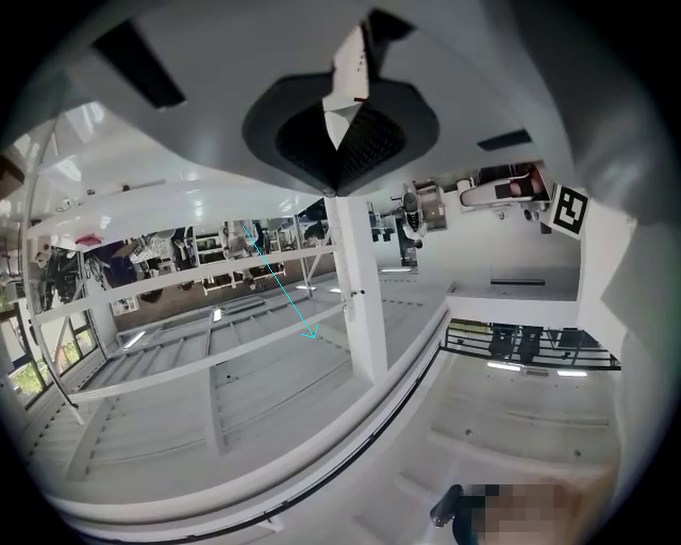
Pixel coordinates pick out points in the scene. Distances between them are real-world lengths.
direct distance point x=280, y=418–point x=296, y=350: 1.2 metres
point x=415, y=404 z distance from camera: 3.0 metres
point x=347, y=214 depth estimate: 1.1 metres
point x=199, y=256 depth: 4.3 metres
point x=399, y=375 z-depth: 1.5 metres
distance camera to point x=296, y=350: 2.4 metres
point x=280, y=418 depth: 1.2 metres
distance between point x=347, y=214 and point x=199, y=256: 5.6 metres
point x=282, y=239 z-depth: 5.9 metres
